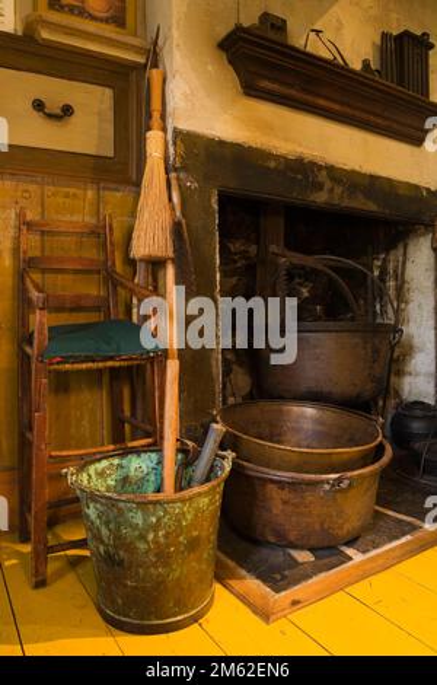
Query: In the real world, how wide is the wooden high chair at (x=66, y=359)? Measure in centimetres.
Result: Just about 39.5 cm.
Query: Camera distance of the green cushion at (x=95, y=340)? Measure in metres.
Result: Roughly 1.801 m from the viewpoint.
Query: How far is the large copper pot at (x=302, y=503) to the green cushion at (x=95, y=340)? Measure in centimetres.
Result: My estimate is 71.9 cm.
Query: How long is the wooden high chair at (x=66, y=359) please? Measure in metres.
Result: 0.994 m, roughly.
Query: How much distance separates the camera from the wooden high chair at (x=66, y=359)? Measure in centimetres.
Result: Maybe 174.0 cm.
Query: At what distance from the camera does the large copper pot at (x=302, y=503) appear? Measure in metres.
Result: About 1.814 m.
